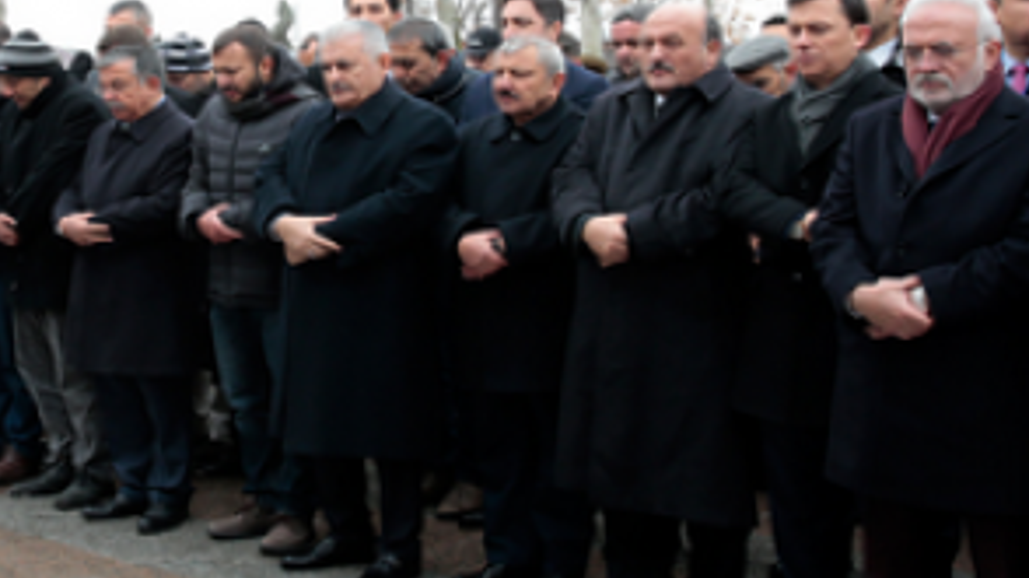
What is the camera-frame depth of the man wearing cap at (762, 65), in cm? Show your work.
Opposite edges: (724, 61), (790, 61)
Actual size across the line of sight ≈ 26.7 cm
Size in pixels = 790 − 724 = 66 px
Focal length ≈ 1600 px
Depth = focal length × actual size / size in pixels = 1600 × 26.7 / 66 = 647.3 cm
